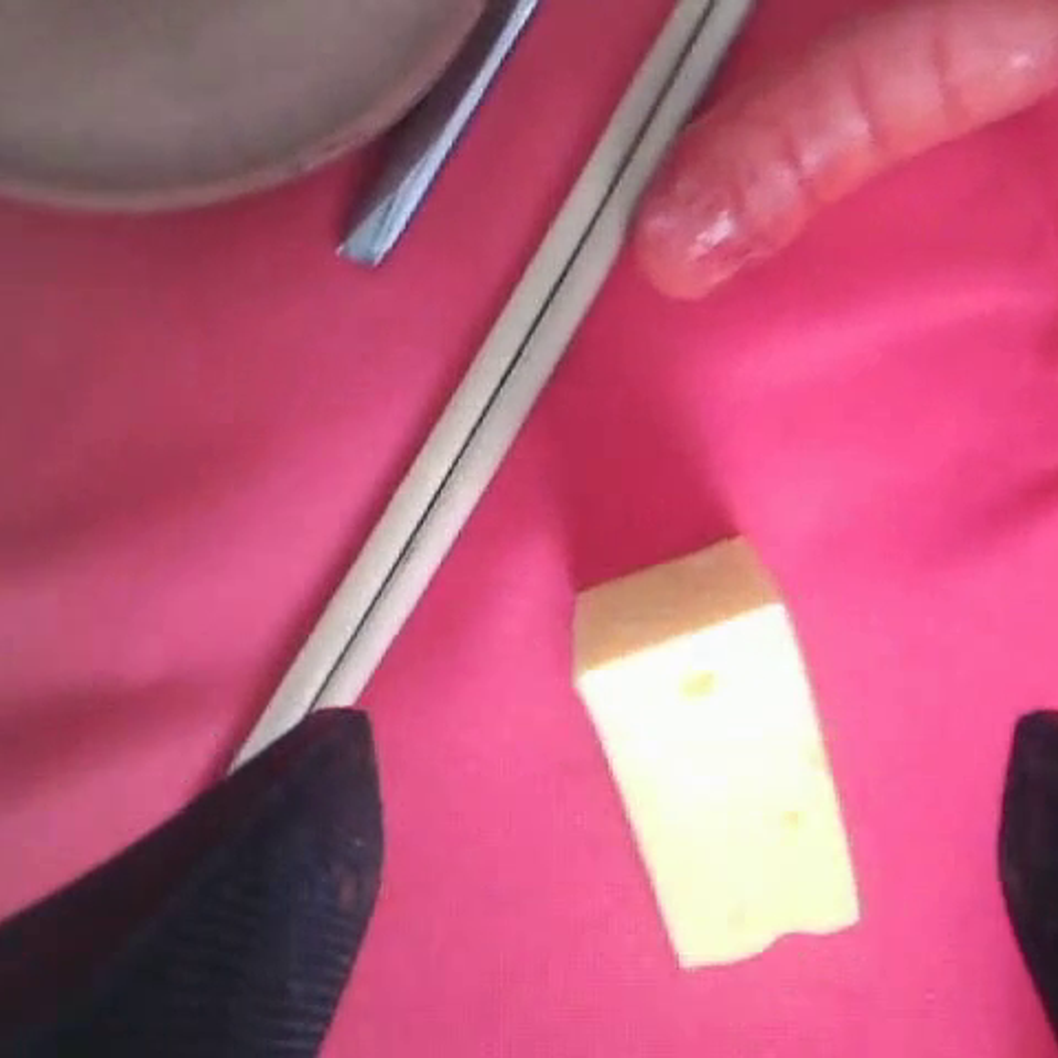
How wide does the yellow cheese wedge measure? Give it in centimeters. 3.2
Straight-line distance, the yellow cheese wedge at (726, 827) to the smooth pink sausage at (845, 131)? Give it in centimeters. 12.1
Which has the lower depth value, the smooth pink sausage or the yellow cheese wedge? yellow cheese wedge
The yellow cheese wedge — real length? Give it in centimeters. 6.5
